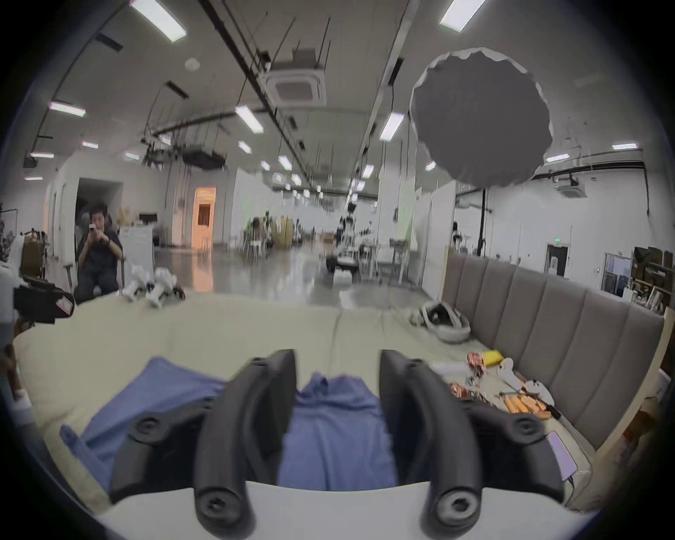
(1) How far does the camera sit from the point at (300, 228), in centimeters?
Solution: Somewhere near 688.1 centimeters.
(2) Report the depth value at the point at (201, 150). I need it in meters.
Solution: Somewhere near 4.598 meters.
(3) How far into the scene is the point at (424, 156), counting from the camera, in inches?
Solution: Around 230.7 inches.
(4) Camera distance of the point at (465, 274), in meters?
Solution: The depth is 0.847 meters.
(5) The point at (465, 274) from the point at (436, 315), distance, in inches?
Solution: It's about 9.8 inches.
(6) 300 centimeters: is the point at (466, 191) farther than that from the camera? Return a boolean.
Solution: true
